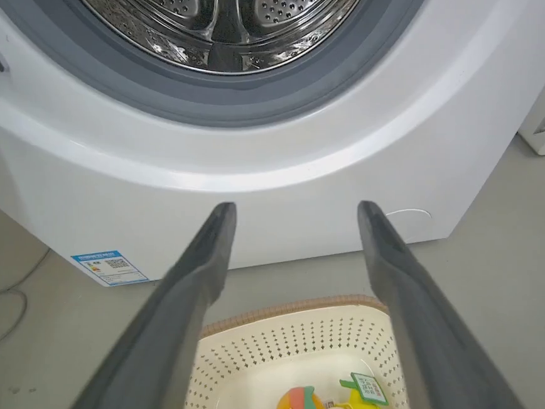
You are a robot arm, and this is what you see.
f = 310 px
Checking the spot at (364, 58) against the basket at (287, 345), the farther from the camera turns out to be the basket at (287, 345).
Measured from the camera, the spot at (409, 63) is 27.6cm away.
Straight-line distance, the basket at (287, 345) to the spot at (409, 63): 36.5cm.
